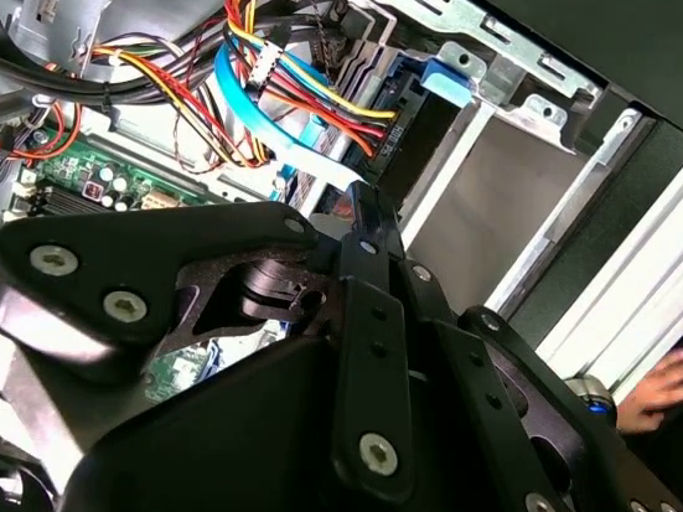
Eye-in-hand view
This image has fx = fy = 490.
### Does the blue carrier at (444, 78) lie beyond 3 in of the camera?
Yep.

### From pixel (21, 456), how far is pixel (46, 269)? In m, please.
About 0.357 m.

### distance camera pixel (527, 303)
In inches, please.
About 7.3 in.

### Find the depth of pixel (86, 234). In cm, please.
About 8.0 cm.

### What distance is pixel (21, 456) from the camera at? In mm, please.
About 343 mm.

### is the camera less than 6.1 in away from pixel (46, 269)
Yep.

